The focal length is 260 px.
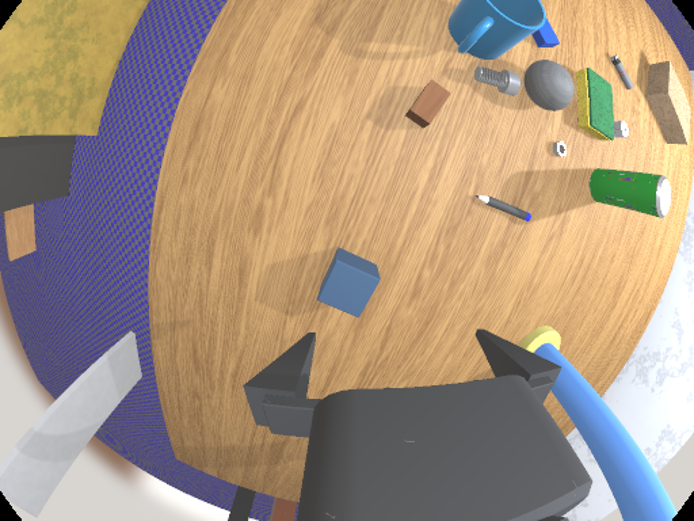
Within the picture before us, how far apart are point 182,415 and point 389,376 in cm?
46.7

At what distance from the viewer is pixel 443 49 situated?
219 millimetres

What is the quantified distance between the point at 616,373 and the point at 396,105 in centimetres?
85.9

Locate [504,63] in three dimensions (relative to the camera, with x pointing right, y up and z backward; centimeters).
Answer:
(20.0, 25.0, -21.7)

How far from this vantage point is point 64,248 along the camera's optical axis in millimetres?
960

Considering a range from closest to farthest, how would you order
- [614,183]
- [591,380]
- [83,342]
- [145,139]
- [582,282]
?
[614,183]
[582,282]
[591,380]
[145,139]
[83,342]

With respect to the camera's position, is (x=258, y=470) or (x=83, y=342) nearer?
(x=258, y=470)

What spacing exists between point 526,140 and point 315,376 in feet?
1.443

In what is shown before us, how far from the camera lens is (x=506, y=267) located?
30.0 centimetres

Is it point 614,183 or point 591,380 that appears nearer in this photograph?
point 614,183

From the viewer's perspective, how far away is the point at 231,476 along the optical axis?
0.509 metres

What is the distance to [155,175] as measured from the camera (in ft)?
2.775

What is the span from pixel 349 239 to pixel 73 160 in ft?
5.656

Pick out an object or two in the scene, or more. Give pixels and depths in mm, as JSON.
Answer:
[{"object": "mug", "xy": [500, 25], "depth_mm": 142}, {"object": "block", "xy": [427, 105], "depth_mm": 221}, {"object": "cube", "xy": [349, 282], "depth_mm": 257}, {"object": "marker", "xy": [504, 206], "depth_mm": 265}, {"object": "ball", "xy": [549, 84], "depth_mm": 175}, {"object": "nut", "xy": [561, 148], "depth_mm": 242}]

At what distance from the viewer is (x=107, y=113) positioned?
0.736 m

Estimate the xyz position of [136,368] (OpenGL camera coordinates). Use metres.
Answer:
(-1.315, -0.673, -1.139)

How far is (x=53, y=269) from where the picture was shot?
1.012m

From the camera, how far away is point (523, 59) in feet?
0.692
